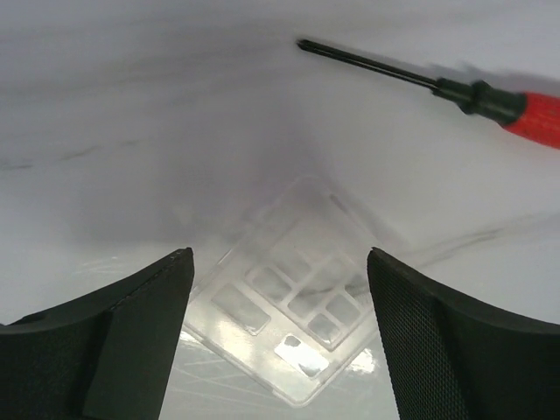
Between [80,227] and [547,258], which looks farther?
[547,258]

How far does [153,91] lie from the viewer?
141mm

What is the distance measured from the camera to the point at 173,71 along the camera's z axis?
141mm

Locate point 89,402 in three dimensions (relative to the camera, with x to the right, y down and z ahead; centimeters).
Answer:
(-4.1, 4.1, 7.3)

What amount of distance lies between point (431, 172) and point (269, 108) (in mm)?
89

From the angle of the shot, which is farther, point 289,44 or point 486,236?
point 486,236

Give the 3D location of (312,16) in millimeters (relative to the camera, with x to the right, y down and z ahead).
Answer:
(14, -83, 145)

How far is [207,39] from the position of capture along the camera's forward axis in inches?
5.51

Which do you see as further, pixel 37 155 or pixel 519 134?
pixel 519 134

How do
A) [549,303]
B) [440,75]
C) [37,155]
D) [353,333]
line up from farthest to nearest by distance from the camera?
[549,303] > [353,333] > [440,75] > [37,155]

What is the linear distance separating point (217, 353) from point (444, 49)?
186 millimetres

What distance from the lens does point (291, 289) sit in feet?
0.573

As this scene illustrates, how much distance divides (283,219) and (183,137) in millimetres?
58

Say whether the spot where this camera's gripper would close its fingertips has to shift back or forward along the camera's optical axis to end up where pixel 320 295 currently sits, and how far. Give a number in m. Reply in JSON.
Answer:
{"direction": "forward", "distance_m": 0.029}

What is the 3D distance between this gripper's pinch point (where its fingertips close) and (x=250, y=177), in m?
0.035

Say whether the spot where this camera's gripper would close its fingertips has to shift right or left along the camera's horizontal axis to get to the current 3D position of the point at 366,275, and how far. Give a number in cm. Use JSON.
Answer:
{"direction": "right", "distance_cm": 5.2}

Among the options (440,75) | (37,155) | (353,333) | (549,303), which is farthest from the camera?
(549,303)

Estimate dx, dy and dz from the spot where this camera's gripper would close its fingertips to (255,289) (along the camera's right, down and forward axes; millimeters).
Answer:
(-6, 21, 21)

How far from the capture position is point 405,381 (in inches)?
4.07

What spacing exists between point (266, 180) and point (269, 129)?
2.3 cm

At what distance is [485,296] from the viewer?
0.200m

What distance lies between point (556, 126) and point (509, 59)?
0.040m

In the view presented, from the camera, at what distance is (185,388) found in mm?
177

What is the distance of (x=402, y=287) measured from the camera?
0.105 meters

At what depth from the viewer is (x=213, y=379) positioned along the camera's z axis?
0.179 meters

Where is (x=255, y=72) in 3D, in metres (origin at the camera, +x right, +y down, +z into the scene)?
(-0.011, -0.060, 0.146)
